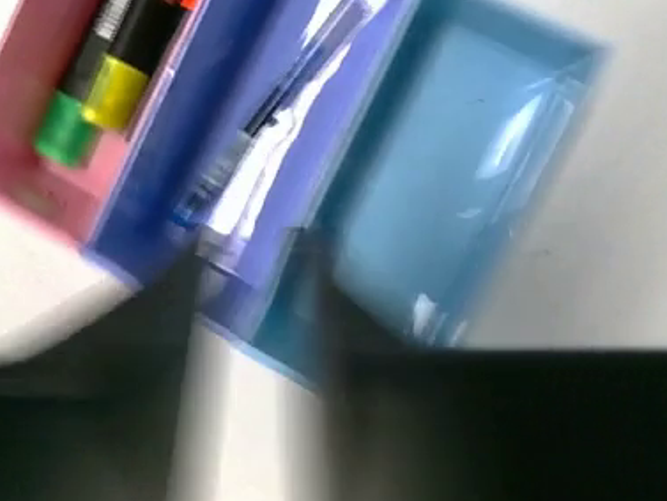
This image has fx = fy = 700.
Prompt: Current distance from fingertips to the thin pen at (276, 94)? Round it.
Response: Roughly 20 centimeters.

